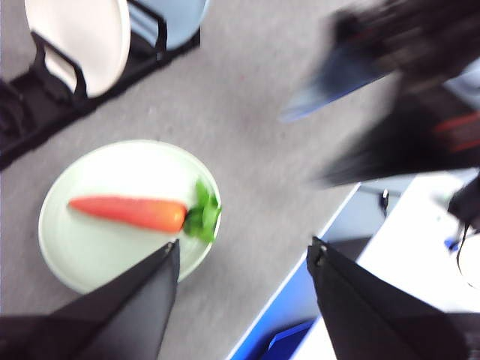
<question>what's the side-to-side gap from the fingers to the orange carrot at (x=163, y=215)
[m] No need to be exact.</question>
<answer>0.09 m to the left</answer>
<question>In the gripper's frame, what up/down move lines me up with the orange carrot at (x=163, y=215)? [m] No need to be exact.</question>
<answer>0.10 m down</answer>
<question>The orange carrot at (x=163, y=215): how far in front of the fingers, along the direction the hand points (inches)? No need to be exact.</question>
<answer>9 in</answer>
